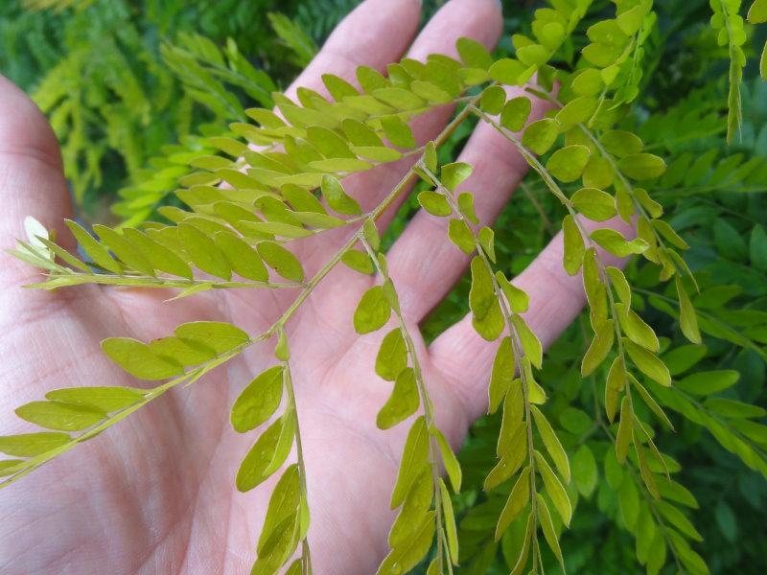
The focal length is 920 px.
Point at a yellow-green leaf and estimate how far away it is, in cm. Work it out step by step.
Location: (258, 401)
Edge pixels: (235, 430), (282, 366)
Size in the image = sqrt((282 - 235)^2 + (430 - 366)^2) = 79 px
True size: about 2.2 cm
Depth = focal length * true size / size in the image = 920 * 2.2 / 79 = 25.6 cm
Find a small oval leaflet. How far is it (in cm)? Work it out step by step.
Location: (98, 397)
Edge pixels: (45, 396), (143, 398)
Size in the image = sqrt((143 - 45)^2 + (398 - 396)^2) = 98 px
True size: about 2.7 cm
Depth = focal length * true size / size in the image = 920 * 2.7 / 98 = 25.3 cm
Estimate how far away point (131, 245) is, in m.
0.268
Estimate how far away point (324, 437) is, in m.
0.348
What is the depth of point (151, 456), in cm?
31.4
